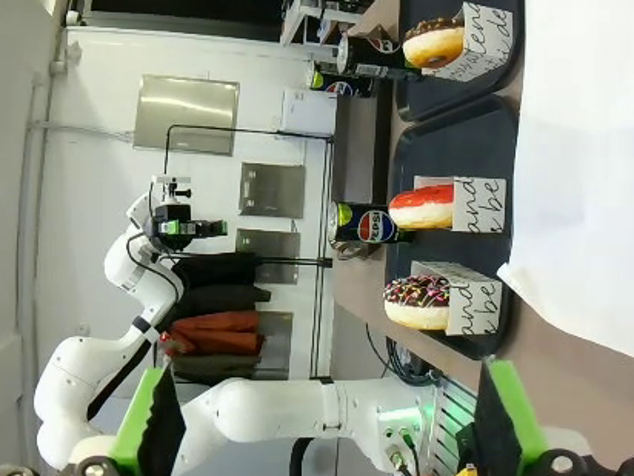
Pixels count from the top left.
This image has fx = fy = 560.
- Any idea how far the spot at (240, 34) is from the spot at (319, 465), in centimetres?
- 362 centimetres
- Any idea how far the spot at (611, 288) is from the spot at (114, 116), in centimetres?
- 416 centimetres
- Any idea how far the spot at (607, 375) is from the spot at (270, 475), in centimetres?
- 441 centimetres
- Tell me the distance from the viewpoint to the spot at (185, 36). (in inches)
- 159 inches
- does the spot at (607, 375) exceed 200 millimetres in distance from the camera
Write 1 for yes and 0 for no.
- 1
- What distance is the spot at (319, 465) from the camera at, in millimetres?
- 4479 millimetres
